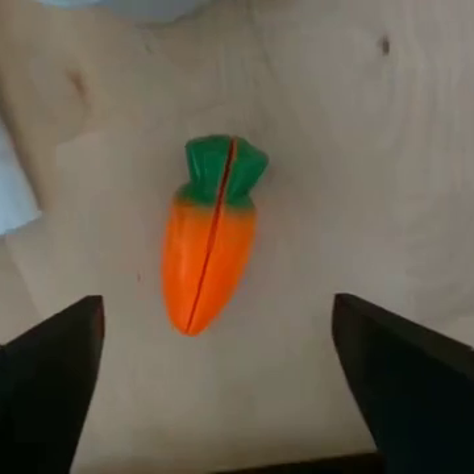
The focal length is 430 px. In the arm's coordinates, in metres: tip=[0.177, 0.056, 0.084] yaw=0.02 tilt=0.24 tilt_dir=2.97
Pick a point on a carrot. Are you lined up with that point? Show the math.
Carrot: pixel (210, 250)
Going straight down, the gripper lands at: (239, 243)
Gap right in the image ≈ -0.011 m
Gap up in the image ≈ -0.003 m
Image right, in the arm's axes = (cos(yaw), sin(yaw)) = (cos(0.02), sin(0.02)) = (1.000, 0.020)
Image up, in the arm's axes = (-sin(yaw), cos(yaw)) = (-0.020, 1.000)
Move = gap right * image right + gap up * image up = -0.011 * (1.000, 0.020) + (-0.003) * (-0.020, 1.000) = (-0.011, -0.003) m
New position = tip + move = (0.177, 0.056) + (-0.011, -0.003) = (0.166, 0.053) m
Length of the move = sqrt((-0.011)^2 + (-0.003)^2) = 0.011 m
Lined up (within 0.02 m)? 0.011 < 0.02, so yes
